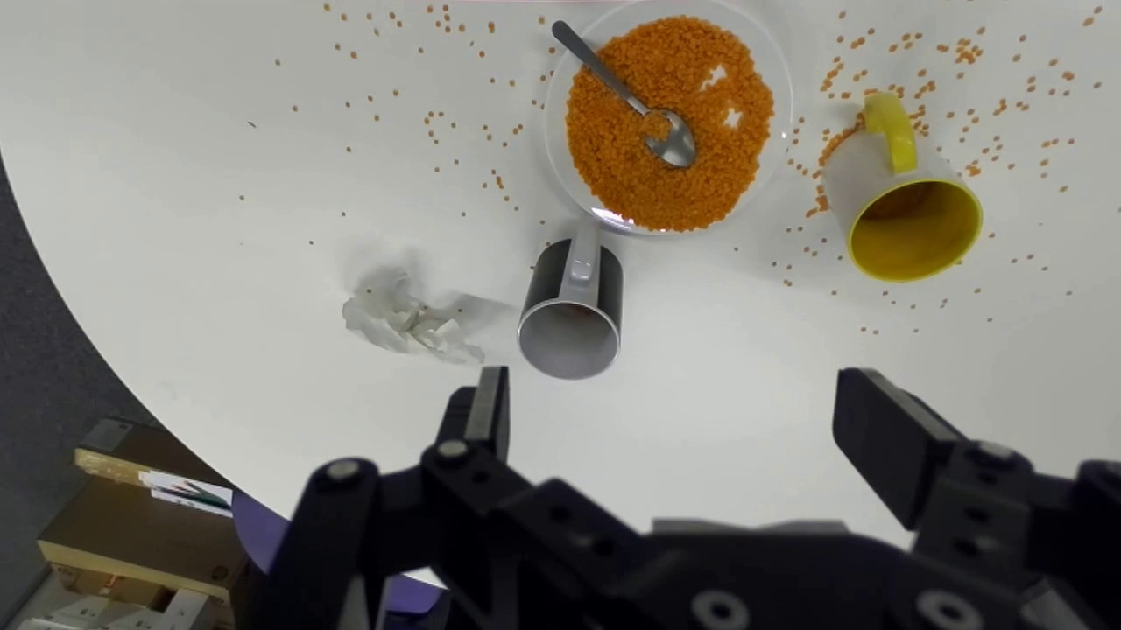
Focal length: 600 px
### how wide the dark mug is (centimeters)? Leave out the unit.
8.0

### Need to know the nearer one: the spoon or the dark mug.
spoon

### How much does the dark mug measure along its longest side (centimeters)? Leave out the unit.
12.3

